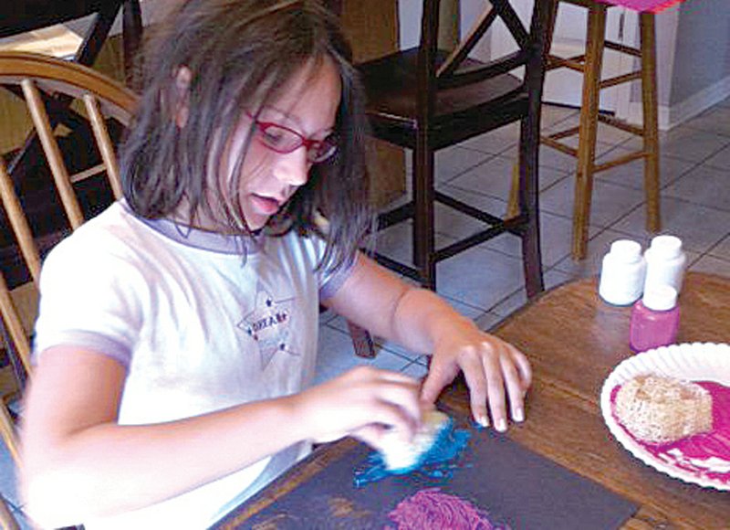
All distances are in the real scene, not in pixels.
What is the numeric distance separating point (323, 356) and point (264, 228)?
119cm

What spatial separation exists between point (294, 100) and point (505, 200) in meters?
2.14

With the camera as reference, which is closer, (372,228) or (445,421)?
(445,421)

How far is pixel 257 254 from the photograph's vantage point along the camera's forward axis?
1.04m

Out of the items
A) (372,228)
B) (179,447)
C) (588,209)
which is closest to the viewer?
(179,447)

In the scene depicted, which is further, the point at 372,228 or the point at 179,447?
the point at 372,228

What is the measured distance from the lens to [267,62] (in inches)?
34.3

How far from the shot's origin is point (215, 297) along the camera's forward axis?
0.98 meters

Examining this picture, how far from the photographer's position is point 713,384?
947mm

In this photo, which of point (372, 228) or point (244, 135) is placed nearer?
point (244, 135)

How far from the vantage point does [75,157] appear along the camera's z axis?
170 cm

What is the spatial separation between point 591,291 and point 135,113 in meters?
0.57

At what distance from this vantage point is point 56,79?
3.31 ft

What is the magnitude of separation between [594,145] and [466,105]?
682mm

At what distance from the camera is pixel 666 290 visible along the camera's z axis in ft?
3.31

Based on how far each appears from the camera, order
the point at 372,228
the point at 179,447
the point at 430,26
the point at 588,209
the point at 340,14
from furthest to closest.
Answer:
the point at 588,209, the point at 340,14, the point at 430,26, the point at 372,228, the point at 179,447

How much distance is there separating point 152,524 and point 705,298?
69 centimetres

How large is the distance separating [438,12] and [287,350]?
102 centimetres

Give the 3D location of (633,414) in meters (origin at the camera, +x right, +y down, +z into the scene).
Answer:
(0.25, 0.14, 0.86)

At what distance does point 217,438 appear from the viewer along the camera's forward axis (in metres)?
0.76

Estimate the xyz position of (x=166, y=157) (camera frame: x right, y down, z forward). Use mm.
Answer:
(-202, -109, 938)

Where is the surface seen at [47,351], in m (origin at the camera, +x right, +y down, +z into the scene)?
(-0.28, 0.08, 0.81)

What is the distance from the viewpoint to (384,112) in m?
2.02
